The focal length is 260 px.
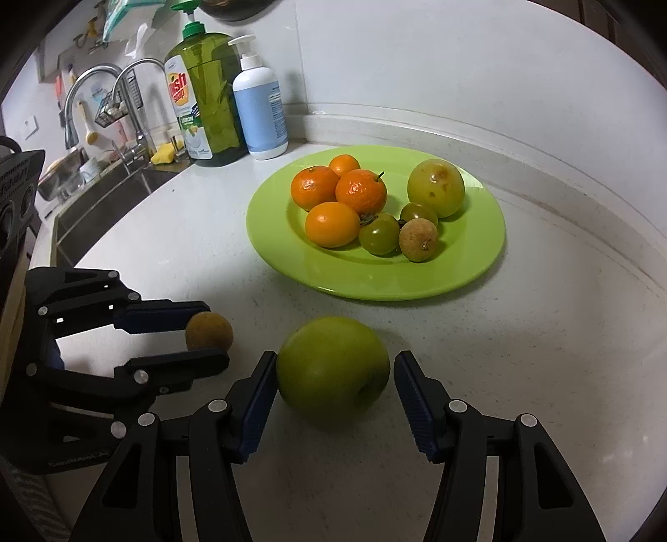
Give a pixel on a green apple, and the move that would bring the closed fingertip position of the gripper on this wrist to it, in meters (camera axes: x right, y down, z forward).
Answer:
(334, 371), offset (-0.002, -0.006, -0.041)

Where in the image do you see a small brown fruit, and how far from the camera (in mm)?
(418, 241), 151 mm

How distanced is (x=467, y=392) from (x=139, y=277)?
28.0 centimetres

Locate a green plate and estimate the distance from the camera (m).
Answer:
[471, 267], 0.147 m

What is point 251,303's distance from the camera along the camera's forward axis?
0.166m

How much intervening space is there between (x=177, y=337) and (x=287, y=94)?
36.9 centimetres

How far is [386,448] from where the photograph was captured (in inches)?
4.16

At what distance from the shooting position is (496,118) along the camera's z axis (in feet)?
0.650

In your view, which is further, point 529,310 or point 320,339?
point 529,310

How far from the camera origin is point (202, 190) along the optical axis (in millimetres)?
285

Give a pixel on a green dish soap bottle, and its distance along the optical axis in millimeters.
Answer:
(206, 96), 240 millimeters

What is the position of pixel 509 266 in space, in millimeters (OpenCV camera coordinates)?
(136, -16, 169)

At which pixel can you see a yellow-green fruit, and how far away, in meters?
(436, 188), 0.170 meters

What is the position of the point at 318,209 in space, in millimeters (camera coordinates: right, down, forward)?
(-13, -53, 171)

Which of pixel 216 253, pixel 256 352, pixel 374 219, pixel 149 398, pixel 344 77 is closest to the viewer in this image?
pixel 149 398

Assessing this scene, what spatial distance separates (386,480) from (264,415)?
6.7 cm

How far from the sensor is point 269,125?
0.916 ft

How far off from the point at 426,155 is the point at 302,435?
28.6 centimetres

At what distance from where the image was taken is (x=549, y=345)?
0.126 meters

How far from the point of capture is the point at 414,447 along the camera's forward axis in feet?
0.341

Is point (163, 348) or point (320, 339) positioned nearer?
point (320, 339)

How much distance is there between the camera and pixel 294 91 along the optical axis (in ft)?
0.989
